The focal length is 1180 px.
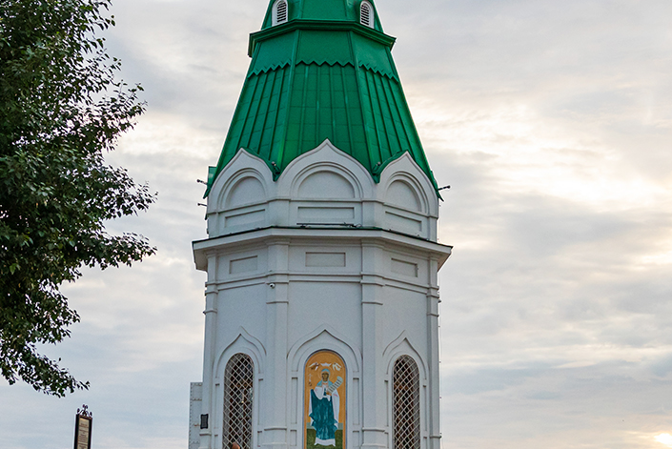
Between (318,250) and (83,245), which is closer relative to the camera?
(83,245)

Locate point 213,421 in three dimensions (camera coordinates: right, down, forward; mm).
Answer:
(-2857, 4557, 27635)

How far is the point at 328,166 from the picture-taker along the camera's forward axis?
1089 inches

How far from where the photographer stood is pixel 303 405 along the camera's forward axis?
87.5 ft

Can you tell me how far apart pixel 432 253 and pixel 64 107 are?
1252cm

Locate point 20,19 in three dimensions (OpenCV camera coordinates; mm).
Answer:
(-4674, -3034, 17252)

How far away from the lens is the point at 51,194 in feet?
54.8

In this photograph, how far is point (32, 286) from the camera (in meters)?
17.4

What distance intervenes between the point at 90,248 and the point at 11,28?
3531mm

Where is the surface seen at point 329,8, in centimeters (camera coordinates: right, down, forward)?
(-17, -537, 2907)

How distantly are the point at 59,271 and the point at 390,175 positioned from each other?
39.4ft

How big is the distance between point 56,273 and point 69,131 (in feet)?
7.93

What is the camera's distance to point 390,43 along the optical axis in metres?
30.1

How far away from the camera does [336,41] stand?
2895cm

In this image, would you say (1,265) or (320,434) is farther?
(320,434)

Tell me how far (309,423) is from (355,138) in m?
6.73

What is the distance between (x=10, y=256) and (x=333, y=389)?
11.6 meters

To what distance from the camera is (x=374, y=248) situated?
90.3 feet

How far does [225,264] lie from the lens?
28605 millimetres

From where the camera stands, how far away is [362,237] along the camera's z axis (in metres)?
27.3

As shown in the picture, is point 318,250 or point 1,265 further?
point 318,250
